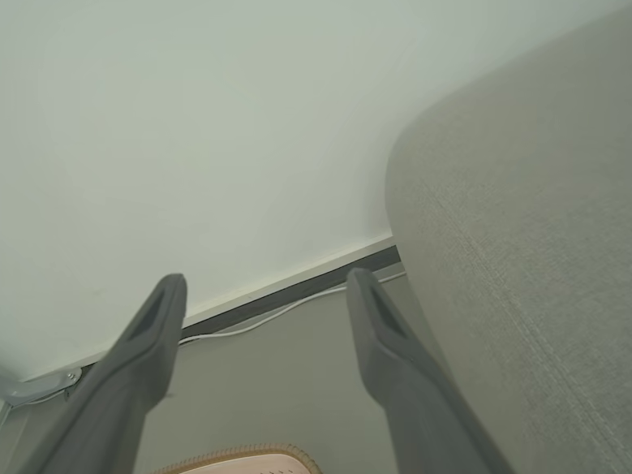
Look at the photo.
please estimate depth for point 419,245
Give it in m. 0.400
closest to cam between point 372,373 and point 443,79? point 372,373
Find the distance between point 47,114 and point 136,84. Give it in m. 0.148
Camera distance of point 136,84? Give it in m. 0.556
